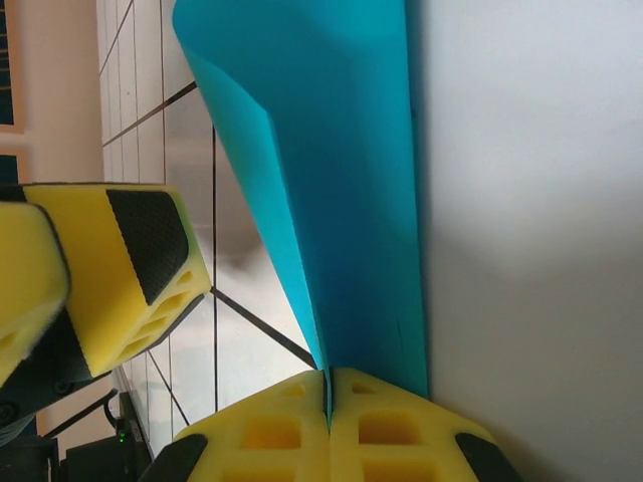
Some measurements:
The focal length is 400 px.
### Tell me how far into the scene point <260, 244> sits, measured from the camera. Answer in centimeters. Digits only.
14.4

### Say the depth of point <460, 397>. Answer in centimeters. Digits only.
7.4

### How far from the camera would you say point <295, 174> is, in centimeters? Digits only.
8.3

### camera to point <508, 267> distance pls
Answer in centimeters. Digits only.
6.5

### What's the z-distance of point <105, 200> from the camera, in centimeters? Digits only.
9.3

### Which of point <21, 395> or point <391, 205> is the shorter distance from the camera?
point <391, 205>

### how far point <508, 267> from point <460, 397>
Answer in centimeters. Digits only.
2.7

